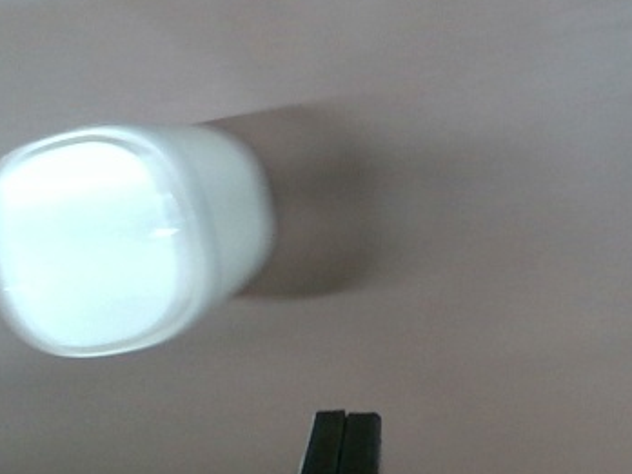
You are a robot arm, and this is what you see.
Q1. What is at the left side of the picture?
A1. A white container with rounded corners

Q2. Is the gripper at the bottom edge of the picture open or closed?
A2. Closed

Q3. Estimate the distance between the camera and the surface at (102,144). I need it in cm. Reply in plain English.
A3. Relative to the camera, the surface at (102,144) sits at a depth of 39.1 cm.

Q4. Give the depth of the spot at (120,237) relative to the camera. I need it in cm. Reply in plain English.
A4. Along the camera's viewing axis, the spot at (120,237) is 39.4 cm out.

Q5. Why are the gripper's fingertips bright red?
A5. The gripper's fingertips aren't red; they are black.

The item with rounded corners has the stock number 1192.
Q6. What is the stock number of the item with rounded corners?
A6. 1192

